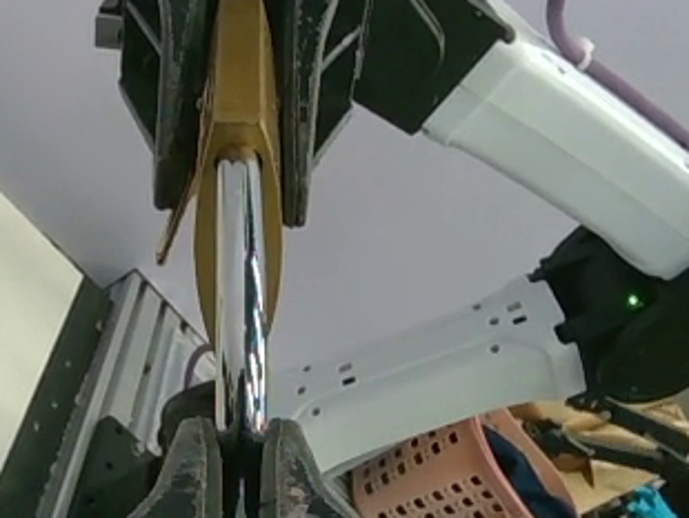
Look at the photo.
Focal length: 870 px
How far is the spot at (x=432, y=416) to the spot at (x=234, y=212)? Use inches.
14.9in
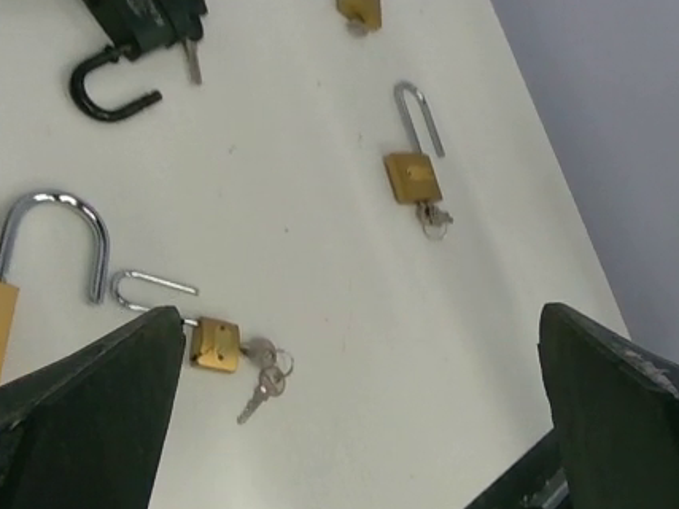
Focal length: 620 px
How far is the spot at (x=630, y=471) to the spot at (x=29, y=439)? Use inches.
3.4in
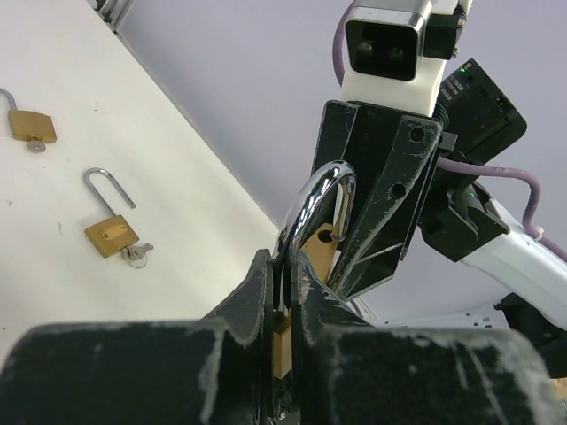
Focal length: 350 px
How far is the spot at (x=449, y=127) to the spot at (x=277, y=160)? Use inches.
21.2in
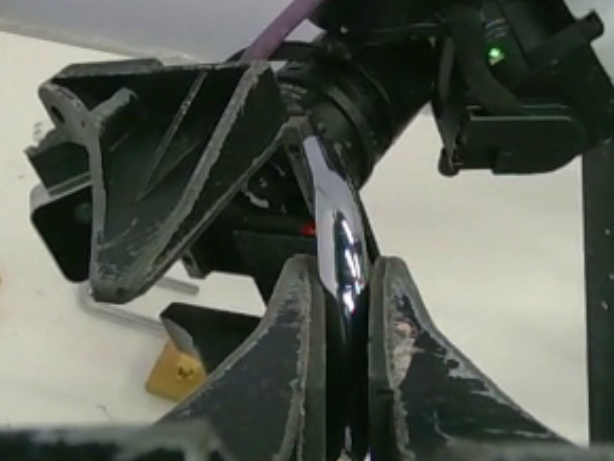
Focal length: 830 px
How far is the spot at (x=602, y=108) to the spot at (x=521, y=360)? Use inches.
11.3in
